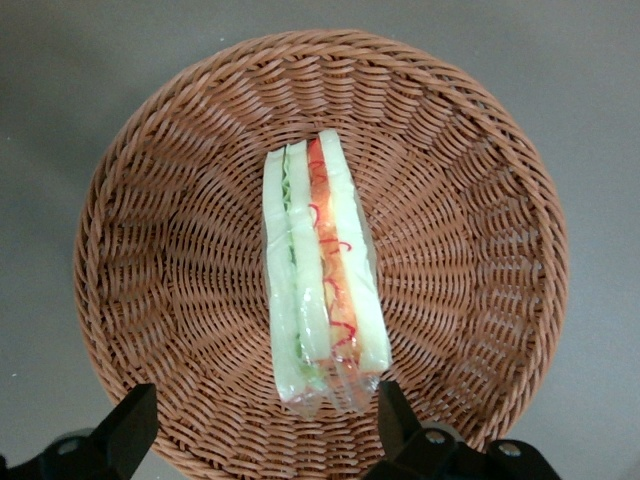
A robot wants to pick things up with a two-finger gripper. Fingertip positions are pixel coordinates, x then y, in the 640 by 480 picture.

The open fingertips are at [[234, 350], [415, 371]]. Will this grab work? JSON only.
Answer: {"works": true}

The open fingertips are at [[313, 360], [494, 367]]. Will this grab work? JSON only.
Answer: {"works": false, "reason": "finger_hits_object"}

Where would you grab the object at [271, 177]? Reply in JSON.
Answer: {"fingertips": [[245, 287], [394, 259]]}

